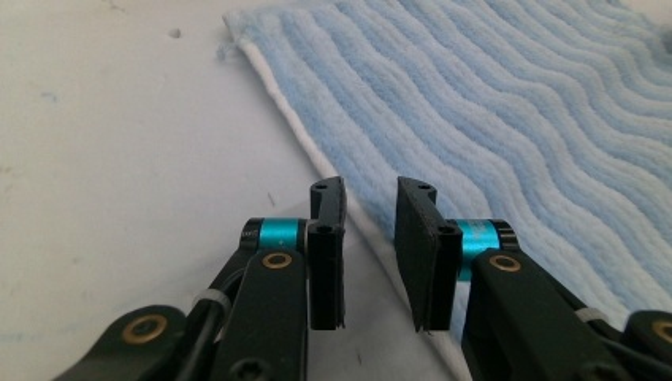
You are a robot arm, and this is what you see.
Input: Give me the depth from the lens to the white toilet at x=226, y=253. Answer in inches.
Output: There isn't a white toilet in this view.
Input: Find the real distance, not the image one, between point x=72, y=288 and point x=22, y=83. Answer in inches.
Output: I get 3.7 inches.
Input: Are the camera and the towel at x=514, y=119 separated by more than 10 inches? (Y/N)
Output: N
